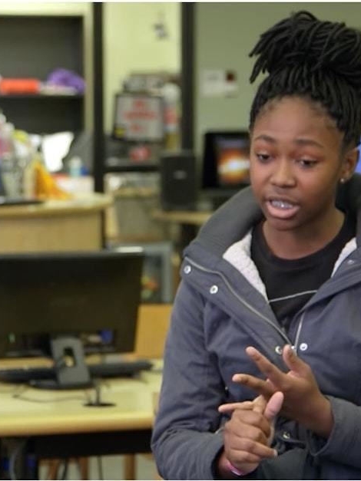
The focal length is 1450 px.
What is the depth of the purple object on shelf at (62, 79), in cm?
1035.2
